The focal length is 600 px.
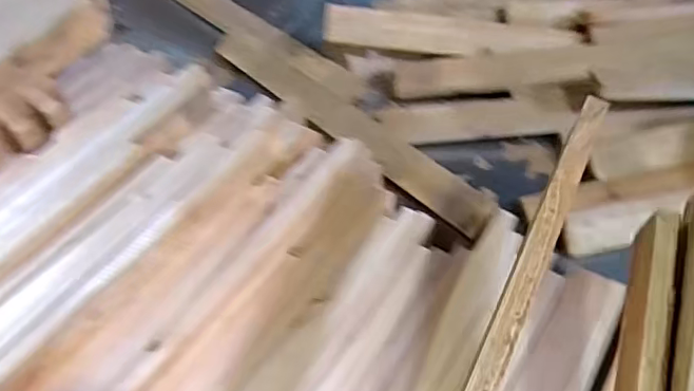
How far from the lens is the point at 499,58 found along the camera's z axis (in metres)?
0.86

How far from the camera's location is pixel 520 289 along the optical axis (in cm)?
39.8

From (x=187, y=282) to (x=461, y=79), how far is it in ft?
1.60

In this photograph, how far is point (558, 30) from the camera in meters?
0.88

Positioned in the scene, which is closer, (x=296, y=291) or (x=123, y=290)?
(x=123, y=290)

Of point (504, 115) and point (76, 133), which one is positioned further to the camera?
point (504, 115)

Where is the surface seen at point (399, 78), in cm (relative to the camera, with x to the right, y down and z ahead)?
(7.4, -16.5, 85.3)

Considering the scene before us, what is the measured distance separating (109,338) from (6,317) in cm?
8.2

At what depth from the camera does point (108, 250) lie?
0.54m

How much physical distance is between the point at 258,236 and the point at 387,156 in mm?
212

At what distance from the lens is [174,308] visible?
56.0cm

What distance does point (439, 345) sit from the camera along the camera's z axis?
577mm

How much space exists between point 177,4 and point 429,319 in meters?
0.75

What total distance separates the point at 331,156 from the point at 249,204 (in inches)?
4.42

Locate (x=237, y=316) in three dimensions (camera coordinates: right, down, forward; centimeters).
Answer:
(-10.8, 11.9, 59.3)

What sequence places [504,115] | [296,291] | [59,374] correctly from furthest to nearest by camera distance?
1. [504,115]
2. [296,291]
3. [59,374]

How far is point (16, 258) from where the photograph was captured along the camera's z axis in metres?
0.54

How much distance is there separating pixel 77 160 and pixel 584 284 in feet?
1.75

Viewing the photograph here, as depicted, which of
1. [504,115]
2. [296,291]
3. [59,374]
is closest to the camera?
[59,374]

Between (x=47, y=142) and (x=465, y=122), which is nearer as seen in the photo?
(x=47, y=142)

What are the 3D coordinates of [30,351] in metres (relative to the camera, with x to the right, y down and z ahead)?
(-0.255, 0.125, 0.484)

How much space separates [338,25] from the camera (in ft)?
2.73

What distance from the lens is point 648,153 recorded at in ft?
2.47
